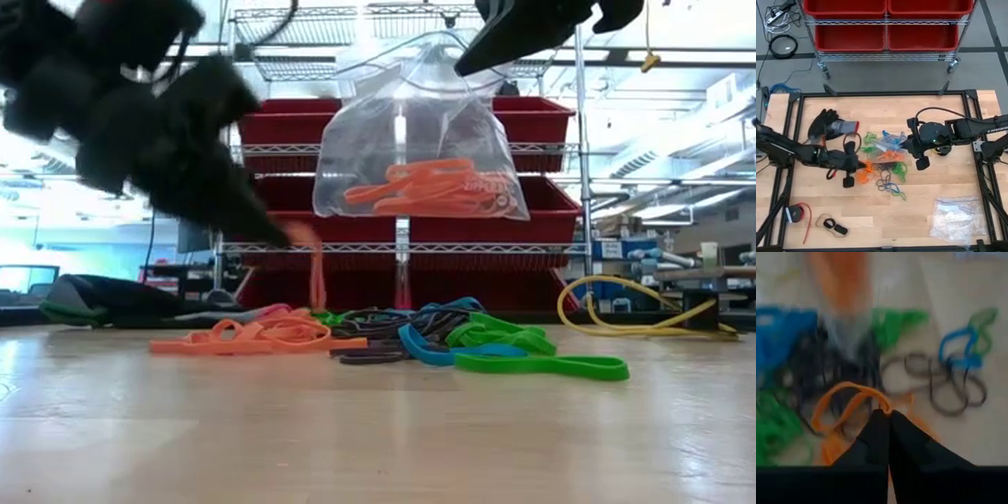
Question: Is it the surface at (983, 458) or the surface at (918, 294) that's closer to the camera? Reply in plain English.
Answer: Comparing how far the surface at (983, 458) and the surface at (918, 294) are from the camera, the nearer is the surface at (983, 458).

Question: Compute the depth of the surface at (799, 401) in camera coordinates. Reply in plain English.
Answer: In camera coordinates, the surface at (799, 401) has a depth of 193 mm.

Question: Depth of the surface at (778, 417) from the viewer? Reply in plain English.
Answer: In camera coordinates, the surface at (778, 417) has a depth of 180 mm.

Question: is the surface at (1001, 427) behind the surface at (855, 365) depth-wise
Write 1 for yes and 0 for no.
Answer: 0

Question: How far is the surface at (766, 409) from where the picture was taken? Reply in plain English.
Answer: The surface at (766, 409) is at a depth of 186 mm.

